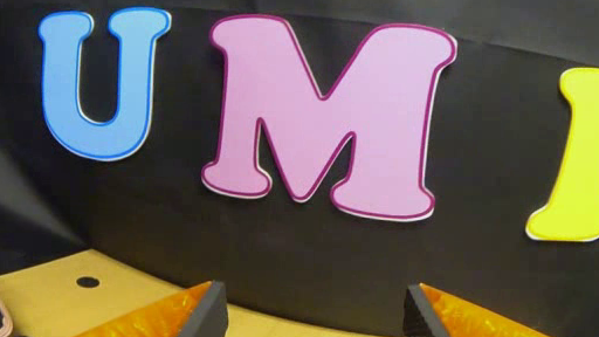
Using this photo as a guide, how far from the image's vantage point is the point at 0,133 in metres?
0.715

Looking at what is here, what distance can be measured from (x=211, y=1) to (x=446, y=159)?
451mm

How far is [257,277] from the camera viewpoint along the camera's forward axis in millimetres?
662

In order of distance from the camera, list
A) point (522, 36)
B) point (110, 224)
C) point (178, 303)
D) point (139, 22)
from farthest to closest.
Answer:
point (110, 224) → point (139, 22) → point (522, 36) → point (178, 303)

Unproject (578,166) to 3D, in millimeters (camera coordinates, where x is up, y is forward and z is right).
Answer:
(-13, 437, 406)

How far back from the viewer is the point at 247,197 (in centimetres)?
58.9

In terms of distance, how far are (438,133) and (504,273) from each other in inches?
11.24

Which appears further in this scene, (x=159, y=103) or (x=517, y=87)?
(x=159, y=103)

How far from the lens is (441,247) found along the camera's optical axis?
529 mm

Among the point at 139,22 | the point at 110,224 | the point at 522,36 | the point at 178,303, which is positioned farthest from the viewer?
the point at 110,224

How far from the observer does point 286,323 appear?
69.6 cm

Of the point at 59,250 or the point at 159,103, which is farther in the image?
the point at 59,250

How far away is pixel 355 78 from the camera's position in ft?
1.620

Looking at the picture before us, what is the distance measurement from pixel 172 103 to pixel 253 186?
204 mm

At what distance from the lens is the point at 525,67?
16.93 inches

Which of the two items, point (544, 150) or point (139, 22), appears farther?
point (139, 22)

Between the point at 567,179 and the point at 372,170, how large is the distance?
29.8cm

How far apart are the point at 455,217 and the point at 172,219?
1.591 feet

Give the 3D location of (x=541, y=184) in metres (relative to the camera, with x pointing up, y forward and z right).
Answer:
(-0.038, 0.461, 0.348)

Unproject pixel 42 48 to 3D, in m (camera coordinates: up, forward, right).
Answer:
(0.266, 0.622, -0.557)

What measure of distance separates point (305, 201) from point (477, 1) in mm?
419

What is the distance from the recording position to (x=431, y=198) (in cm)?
50.9

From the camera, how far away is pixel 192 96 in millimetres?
569
